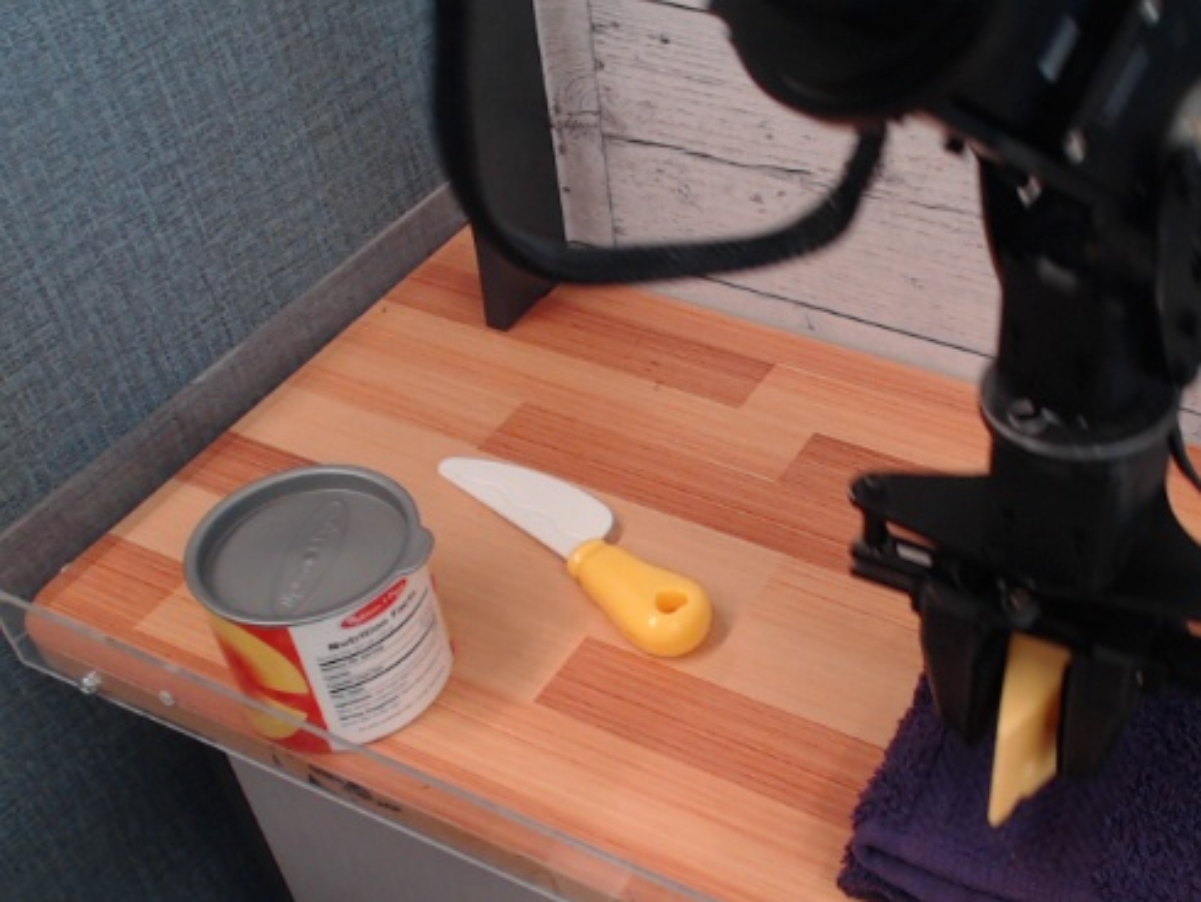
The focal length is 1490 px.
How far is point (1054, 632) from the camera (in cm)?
35.2
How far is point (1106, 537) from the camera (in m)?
0.317
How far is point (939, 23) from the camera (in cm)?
18.6
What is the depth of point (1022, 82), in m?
0.220
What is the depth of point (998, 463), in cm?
31.7
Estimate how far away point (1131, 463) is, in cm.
30.9
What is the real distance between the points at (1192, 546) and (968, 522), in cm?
5.1
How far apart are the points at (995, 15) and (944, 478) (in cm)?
17.7
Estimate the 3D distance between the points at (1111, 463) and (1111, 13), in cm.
9.7
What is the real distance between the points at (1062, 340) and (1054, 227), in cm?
2.2
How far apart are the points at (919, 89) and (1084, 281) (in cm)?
9.2
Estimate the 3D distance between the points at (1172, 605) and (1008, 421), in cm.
5.9
